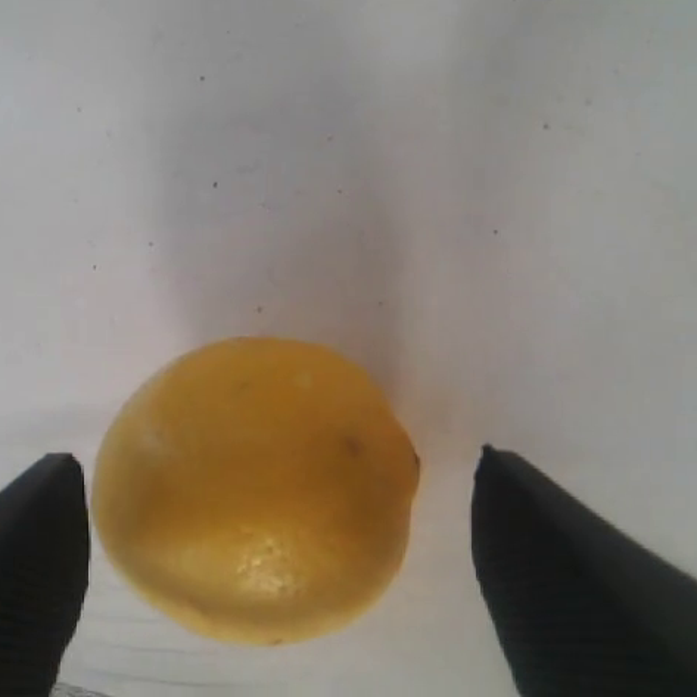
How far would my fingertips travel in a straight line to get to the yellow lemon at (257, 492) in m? Approximately 0.007 m.
